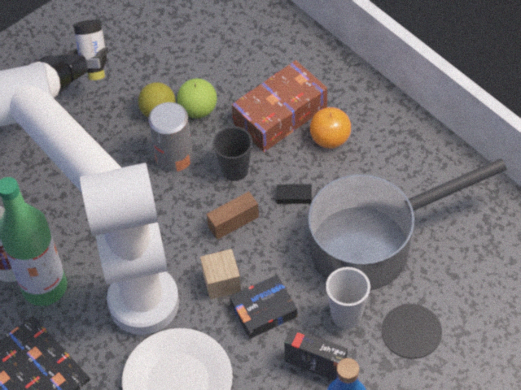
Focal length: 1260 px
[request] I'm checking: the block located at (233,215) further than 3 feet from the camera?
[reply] Yes.
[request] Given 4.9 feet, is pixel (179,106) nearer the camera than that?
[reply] No.
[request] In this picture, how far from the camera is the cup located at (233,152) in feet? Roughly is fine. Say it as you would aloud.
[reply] Seven feet.
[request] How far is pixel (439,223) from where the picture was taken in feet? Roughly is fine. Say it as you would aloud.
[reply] Seven feet.
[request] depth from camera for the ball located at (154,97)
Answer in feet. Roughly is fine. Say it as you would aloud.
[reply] Seven feet.
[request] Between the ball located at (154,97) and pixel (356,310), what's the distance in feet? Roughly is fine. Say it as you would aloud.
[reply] Two feet.
